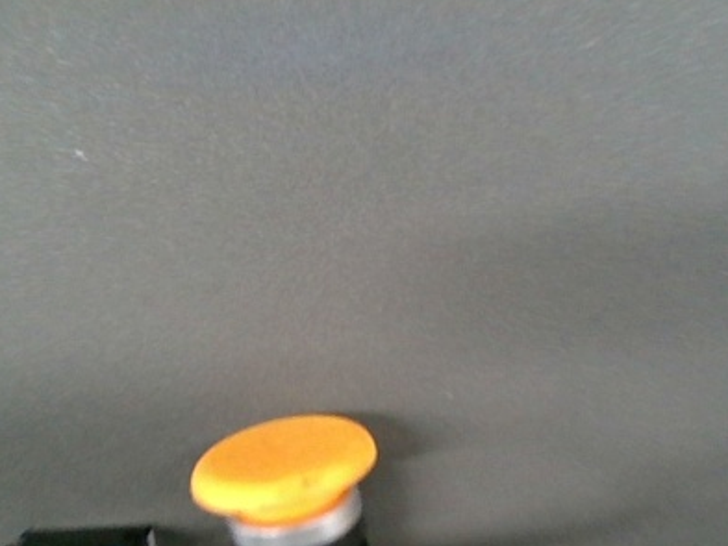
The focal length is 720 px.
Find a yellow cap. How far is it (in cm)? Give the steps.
Position in the image: (278, 472)
Edges: (192, 495), (375, 449)
Size in pixels = sqrt((375 - 192)^2 + (495 - 449)^2) = 189 px
True size: about 3.9 cm
Depth = focal length * true size / size in pixels = 720 * 3.9 / 189 = 14.9 cm
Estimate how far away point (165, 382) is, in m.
0.17
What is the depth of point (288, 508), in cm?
14.6
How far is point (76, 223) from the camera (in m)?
0.16
